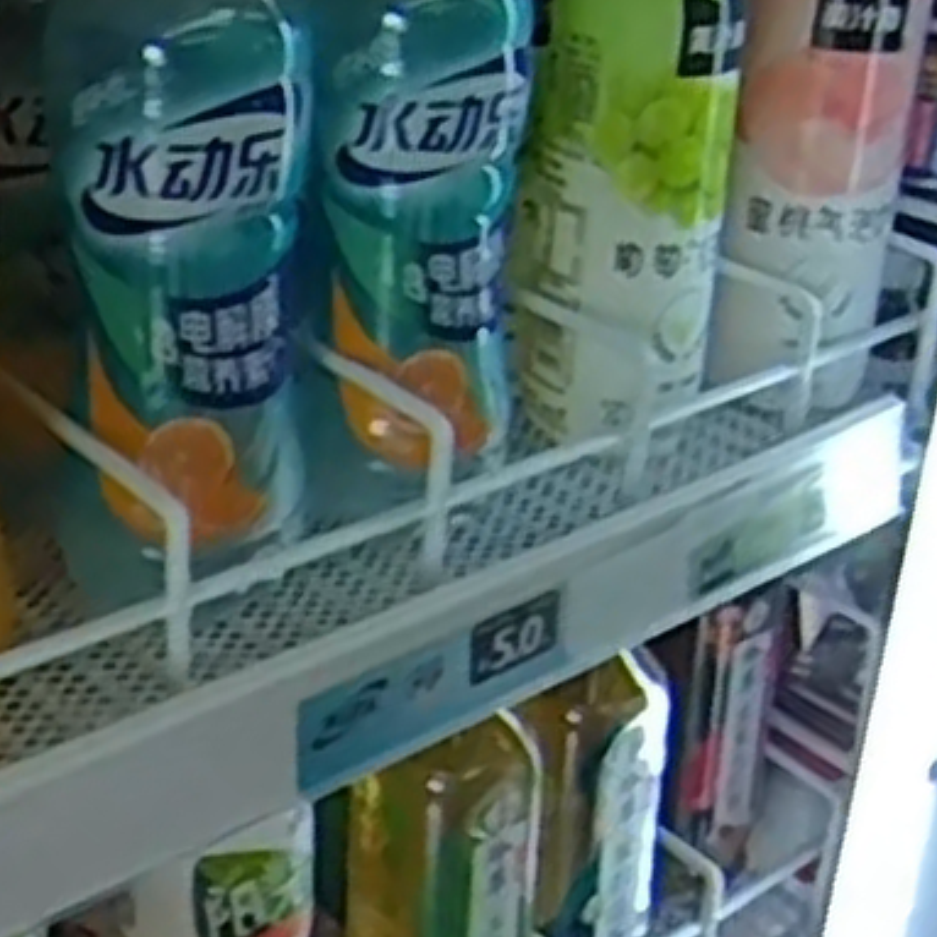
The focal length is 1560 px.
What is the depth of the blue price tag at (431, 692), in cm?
43.3
